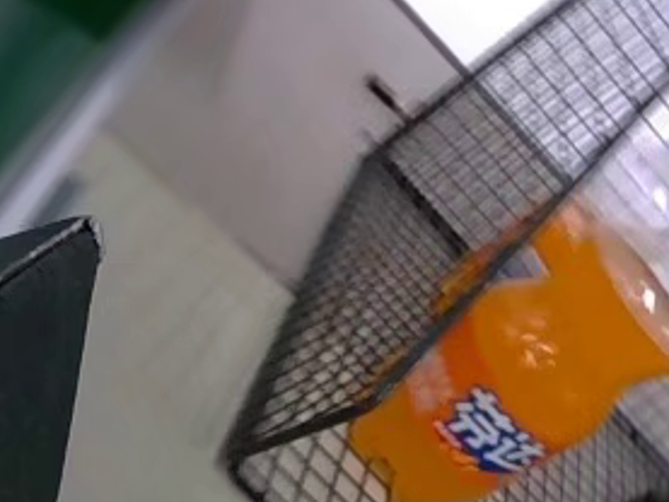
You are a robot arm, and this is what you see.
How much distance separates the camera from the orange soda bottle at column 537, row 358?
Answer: About 0.307 metres.
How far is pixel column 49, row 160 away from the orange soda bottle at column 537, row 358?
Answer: About 0.177 metres.
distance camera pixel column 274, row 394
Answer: About 0.327 metres.
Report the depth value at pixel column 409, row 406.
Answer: About 0.331 metres.
